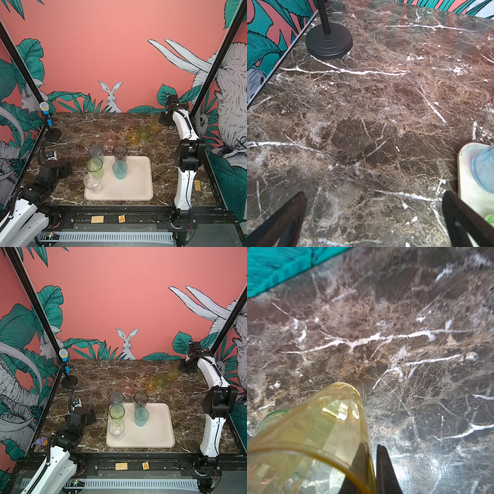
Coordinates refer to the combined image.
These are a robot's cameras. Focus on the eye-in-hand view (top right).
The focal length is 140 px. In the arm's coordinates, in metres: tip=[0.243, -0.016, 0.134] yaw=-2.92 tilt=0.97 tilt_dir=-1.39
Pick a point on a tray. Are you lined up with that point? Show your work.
Tray: at (466, 171)
Where the gripper would land if lowered straight down: (366, 200)
Error right in the picture ≈ 0.159 m
Error up in the picture ≈ 0.038 m
Picture right, in the arm's axes = (cos(yaw), sin(yaw)) = (cos(-2.92), sin(-2.92)) = (-0.976, -0.220)
Picture up, in the arm's axes = (-sin(yaw), cos(yaw)) = (0.220, -0.976)
Move = error right * picture right + error up * picture up = 0.159 * (-0.976, -0.220) + 0.038 * (0.220, -0.976) = (-0.147, -0.072) m
Target = tip + move = (0.243, -0.016) + (-0.147, -0.072) = (0.096, -0.088) m
Distance to move = sqrt((-0.147)^2 + (-0.072)^2) = 0.164 m
Lined up (within 0.02 m)? 0.164 >= 0.02, so no
